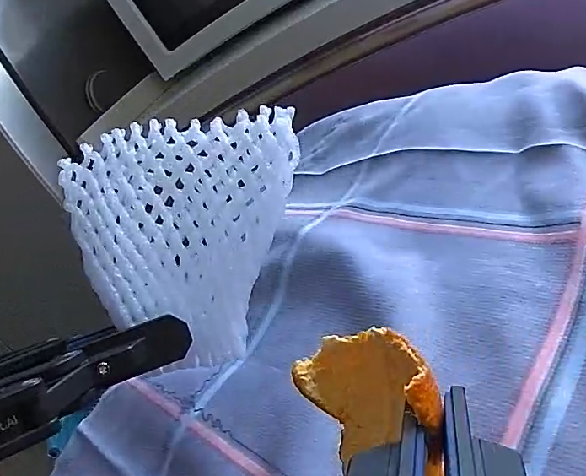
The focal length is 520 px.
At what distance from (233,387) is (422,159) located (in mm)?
168

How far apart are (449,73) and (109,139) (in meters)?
0.43

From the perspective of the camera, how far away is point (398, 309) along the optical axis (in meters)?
0.22

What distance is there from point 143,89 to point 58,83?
0.17 meters

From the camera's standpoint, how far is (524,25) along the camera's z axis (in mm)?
487

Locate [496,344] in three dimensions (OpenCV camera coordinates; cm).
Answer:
(7.4, 3.9, 17.8)

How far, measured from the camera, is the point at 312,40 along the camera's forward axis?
0.57m

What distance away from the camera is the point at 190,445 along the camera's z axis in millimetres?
241

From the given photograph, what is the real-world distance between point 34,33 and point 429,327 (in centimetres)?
81.2

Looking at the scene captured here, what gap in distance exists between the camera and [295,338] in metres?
0.26

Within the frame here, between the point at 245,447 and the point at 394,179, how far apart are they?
0.17 metres

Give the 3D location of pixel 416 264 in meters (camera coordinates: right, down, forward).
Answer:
(0.058, 0.012, 0.239)

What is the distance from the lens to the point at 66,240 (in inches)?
29.50

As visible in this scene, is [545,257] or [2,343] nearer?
[545,257]

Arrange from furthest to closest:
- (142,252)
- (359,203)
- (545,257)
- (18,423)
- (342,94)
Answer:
(342,94) → (359,203) → (142,252) → (545,257) → (18,423)

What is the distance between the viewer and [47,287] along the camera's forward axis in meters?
0.84

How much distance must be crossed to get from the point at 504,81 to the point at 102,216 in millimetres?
258

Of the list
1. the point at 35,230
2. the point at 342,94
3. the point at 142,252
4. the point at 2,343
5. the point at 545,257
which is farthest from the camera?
the point at 2,343

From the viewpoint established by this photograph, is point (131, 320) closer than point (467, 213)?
Yes

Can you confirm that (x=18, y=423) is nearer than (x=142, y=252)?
Yes

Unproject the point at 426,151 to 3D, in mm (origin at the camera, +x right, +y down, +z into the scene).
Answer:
(78, -52, 300)

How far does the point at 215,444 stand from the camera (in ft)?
0.77

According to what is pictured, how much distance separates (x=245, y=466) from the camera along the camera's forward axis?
0.21 metres
